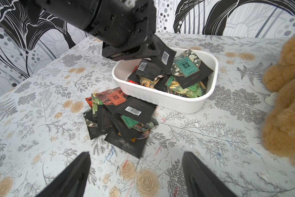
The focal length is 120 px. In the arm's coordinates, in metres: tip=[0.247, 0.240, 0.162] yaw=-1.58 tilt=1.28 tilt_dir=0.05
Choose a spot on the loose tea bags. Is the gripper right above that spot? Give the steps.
Loose tea bags: at (120, 116)
Going straight down, the gripper lands at: (153, 193)
Gap right in the image: about -0.059 m
Gap up in the image: about 0.123 m
Image right, in the arm's axes = (cos(yaw), sin(yaw)) = (cos(-1.58), sin(-1.58)) = (-0.009, -1.000)
Image up, in the arm's axes = (-sin(yaw), cos(yaw)) = (1.000, -0.009)
Move = gap right * image right + gap up * image up = -0.059 * (-0.009, -1.000) + 0.123 * (1.000, -0.009) = (0.124, 0.058) m
Target = tip + move = (0.247, 0.240) + (0.124, 0.058) = (0.371, 0.298) m
Distance to move = sqrt(0.124^2 + 0.058^2) = 0.137 m
Lined up (within 0.02 m)? 0.137 >= 0.02, so no
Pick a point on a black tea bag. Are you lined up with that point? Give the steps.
Black tea bag: at (164, 57)
Going straight down, the gripper lands at: (153, 193)
Gap right in the image: about 0.051 m
Gap up in the image: about 0.184 m
Image right, in the arm's axes = (cos(yaw), sin(yaw)) = (cos(-1.58), sin(-1.58)) = (-0.009, -1.000)
Image up, in the arm's axes = (-sin(yaw), cos(yaw)) = (1.000, -0.009)
Move = gap right * image right + gap up * image up = 0.051 * (-0.009, -1.000) + 0.184 * (1.000, -0.009) = (0.184, -0.053) m
Target = tip + move = (0.247, 0.240) + (0.184, -0.053) = (0.431, 0.187) m
Distance to move = sqrt(0.184^2 + (-0.053)^2) = 0.191 m
Lined up (within 0.02 m)? 0.191 >= 0.02, so no
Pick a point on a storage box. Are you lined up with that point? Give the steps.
Storage box: at (166, 98)
Going straight down, the gripper lands at: (153, 193)
Gap right in the image: about 0.047 m
Gap up in the image: about 0.137 m
Image right, in the arm's axes = (cos(yaw), sin(yaw)) = (cos(-1.58), sin(-1.58)) = (-0.009, -1.000)
Image up, in the arm's axes = (-sin(yaw), cos(yaw)) = (1.000, -0.009)
Move = gap right * image right + gap up * image up = 0.047 * (-0.009, -1.000) + 0.137 * (1.000, -0.009) = (0.137, -0.048) m
Target = tip + move = (0.247, 0.240) + (0.137, -0.048) = (0.384, 0.192) m
Distance to move = sqrt(0.137^2 + (-0.048)^2) = 0.145 m
Lined up (within 0.02 m)? 0.145 >= 0.02, so no
